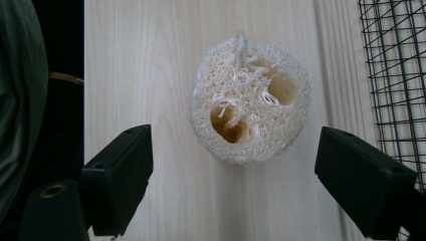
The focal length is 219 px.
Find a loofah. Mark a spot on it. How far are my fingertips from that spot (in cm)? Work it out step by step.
Where the fingertips would meet: pixel (229, 133), depth ≈ 11.2 cm
Loofah: pixel (249, 101), depth ≈ 10.6 cm
Forward = object depth − fingertip depth = 10.6 − 11.2 = -0.6 cm
Right of the fingertips ≈ 0.9 cm
Down from the fingertips ≈ -1.6 cm
Straight-line distance = √(forward² + right² + down²) = √((-0.6)² + 0.9² + (-1.6)²) = 1.9 cm
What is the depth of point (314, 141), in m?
0.179
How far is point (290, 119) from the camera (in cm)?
10.6
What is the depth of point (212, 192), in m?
0.177
